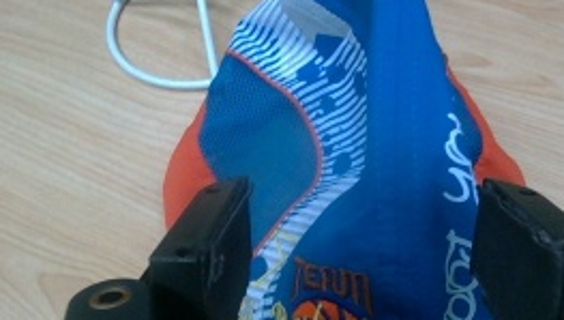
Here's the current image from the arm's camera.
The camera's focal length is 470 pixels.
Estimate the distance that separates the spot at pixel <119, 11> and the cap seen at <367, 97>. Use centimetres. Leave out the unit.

25.7

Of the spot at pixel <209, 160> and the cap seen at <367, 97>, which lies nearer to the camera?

cap seen at <367, 97>

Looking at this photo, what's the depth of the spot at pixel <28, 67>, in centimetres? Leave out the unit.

32.3

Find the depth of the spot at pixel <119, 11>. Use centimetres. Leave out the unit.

34.2

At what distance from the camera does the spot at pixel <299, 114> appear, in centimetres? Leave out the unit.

21.9

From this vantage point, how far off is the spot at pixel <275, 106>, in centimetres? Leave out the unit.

22.0

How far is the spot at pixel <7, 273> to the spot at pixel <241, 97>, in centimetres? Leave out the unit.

14.7

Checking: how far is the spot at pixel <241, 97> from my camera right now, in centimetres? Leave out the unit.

22.2

